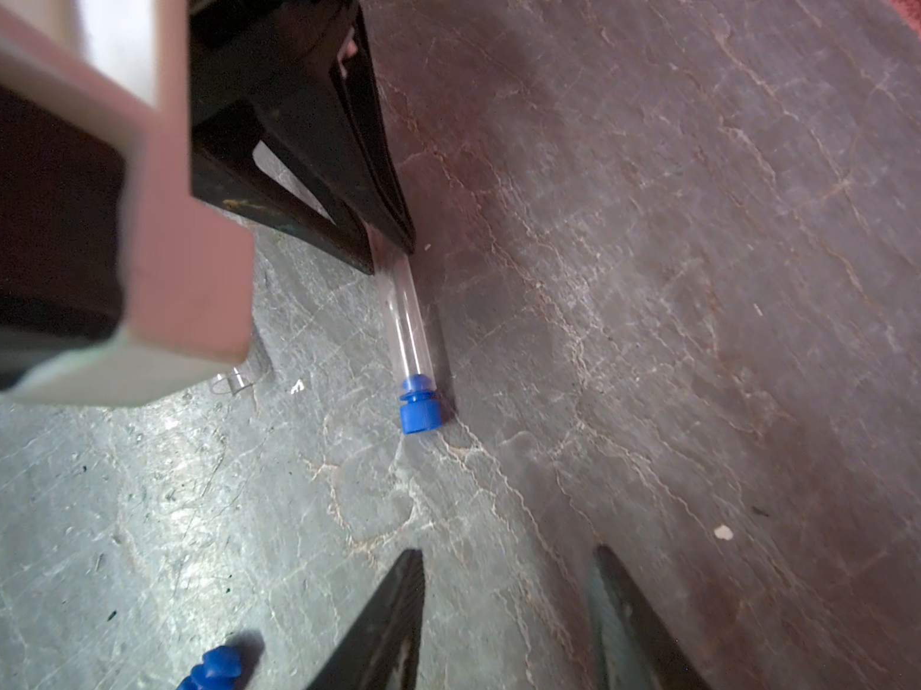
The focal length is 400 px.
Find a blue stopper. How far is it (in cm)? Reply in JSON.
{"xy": [421, 416], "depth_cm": 15.9}
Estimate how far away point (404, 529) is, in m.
0.155
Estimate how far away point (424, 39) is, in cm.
22.8
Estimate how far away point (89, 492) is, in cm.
14.9
